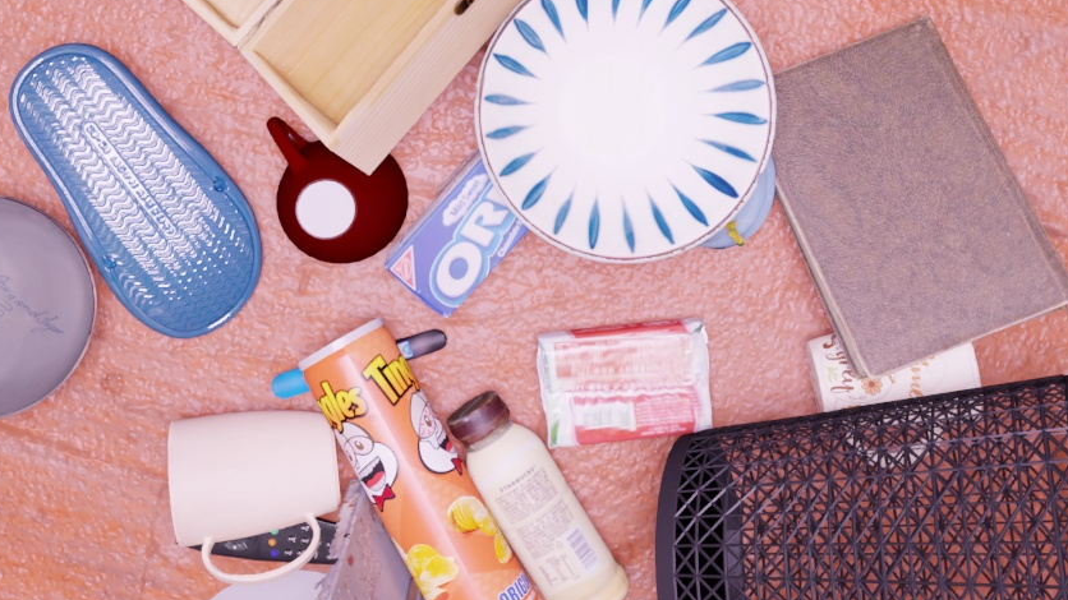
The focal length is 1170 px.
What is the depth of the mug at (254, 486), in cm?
76.3
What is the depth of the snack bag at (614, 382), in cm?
79.5
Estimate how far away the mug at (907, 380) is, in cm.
79.1
